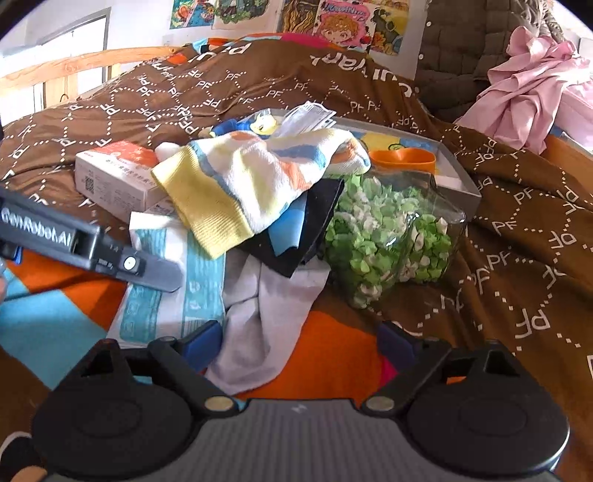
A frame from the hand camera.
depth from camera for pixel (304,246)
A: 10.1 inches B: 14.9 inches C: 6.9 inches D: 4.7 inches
C

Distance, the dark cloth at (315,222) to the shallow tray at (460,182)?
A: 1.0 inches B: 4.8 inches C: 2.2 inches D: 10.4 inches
D

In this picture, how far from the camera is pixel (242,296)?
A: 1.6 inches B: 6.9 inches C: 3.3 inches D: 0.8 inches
B

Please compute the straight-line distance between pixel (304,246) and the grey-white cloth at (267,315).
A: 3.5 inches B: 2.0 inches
B

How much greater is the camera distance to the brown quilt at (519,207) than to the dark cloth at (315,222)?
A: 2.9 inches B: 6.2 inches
A

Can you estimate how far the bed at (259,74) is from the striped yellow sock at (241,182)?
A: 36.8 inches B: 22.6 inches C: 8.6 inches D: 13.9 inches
B

